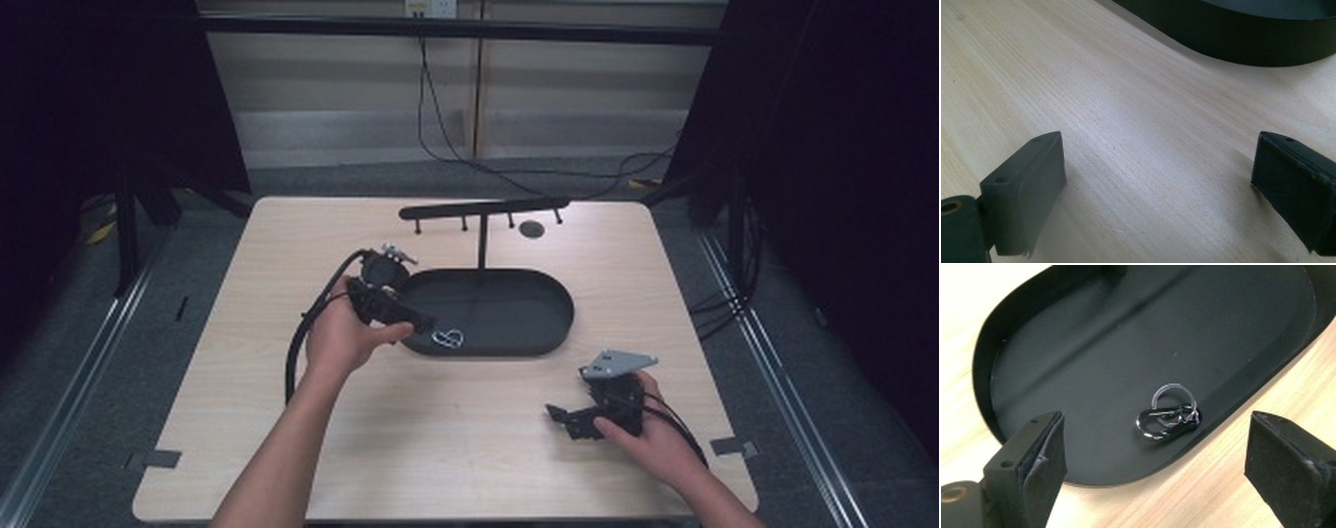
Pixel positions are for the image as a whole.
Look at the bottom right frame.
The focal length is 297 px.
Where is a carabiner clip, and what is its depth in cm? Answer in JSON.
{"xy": [1166, 418], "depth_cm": 20.8}
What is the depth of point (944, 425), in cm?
19.2
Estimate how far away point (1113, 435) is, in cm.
20.2
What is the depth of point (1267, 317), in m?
0.247
